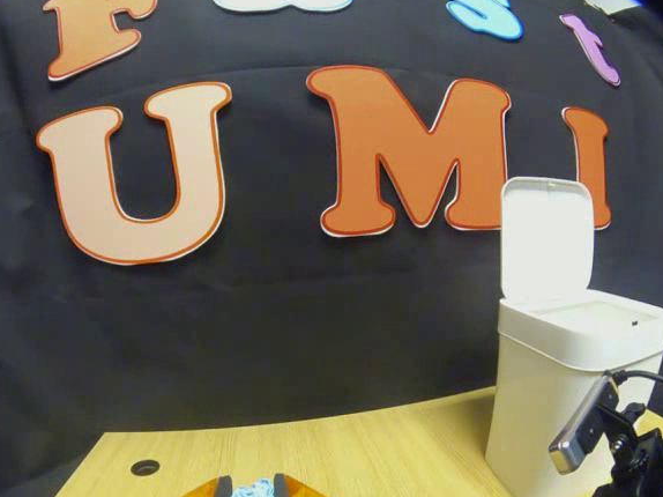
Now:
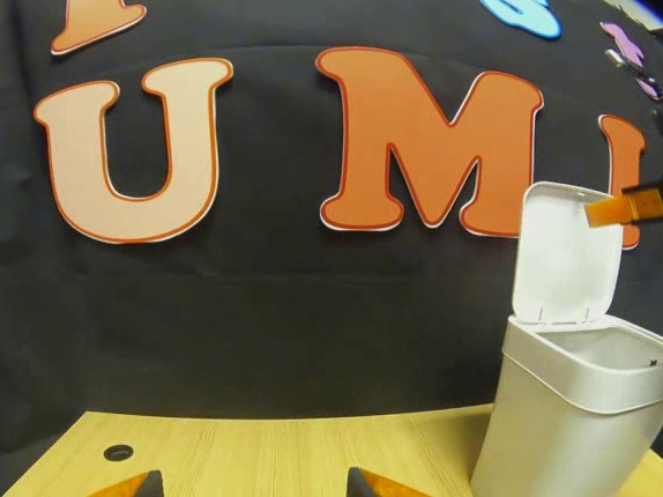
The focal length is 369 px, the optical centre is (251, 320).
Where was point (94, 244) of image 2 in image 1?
[106, 267]
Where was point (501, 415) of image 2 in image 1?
[504, 393]
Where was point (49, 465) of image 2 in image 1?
[77, 487]
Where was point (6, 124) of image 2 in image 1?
[6, 151]
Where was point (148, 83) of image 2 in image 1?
[151, 108]
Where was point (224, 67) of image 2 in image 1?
[223, 90]
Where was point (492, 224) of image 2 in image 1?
[475, 219]
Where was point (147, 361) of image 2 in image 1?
[165, 376]
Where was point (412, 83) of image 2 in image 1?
[393, 96]
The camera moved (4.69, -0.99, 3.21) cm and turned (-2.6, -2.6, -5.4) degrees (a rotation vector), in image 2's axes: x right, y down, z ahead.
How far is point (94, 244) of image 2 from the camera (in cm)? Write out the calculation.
Match in image 1: (106, 267)
Lens distortion: too large to triangulate
Depth by eye ≈ 51.1 cm
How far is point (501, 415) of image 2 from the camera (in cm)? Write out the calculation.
Match in image 1: (504, 393)
Lens distortion: too large to triangulate
Depth by eye ≈ 36.7 cm
